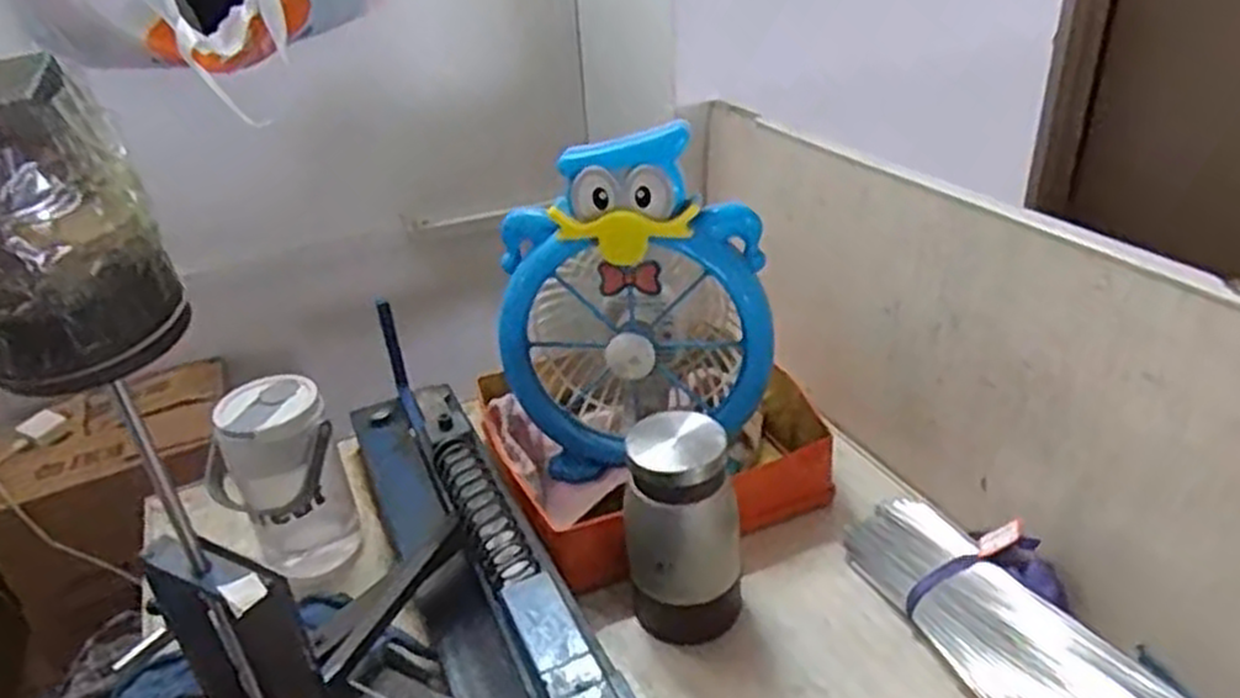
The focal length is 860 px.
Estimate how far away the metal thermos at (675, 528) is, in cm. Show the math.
Edge pixels: (673, 410), (690, 644)
True span across the view ≈ 16.3 cm
Span in pixels = √((690 − 673)² + (644 − 410)²) = 235 px
Distance = focal length × true span ÷ span in pixels = 860 × 16.3 ÷ 235 = 59.7 cm
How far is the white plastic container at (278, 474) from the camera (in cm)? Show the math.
Edge pixels: (245, 383), (308, 588)
True span across the view ≈ 16.9 cm
Span in pixels = √((308 − 245)² + (588 − 383)²) = 214 px
Distance = focal length × true span ÷ span in pixels = 860 × 16.9 ÷ 214 = 67.9 cm
